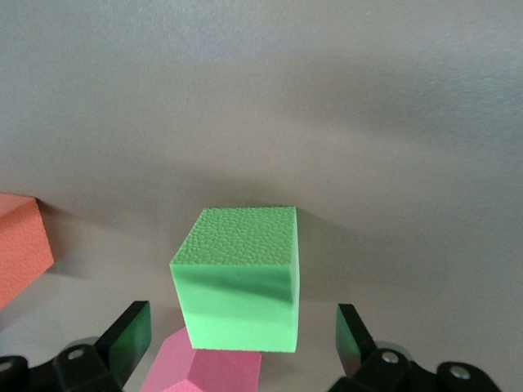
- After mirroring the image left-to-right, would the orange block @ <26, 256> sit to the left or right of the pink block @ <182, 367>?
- right
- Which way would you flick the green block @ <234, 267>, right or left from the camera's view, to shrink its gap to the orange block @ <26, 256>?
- left
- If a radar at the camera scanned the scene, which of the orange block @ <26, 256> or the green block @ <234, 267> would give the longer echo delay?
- the orange block
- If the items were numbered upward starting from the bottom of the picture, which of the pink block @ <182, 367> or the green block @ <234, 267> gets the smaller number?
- the pink block
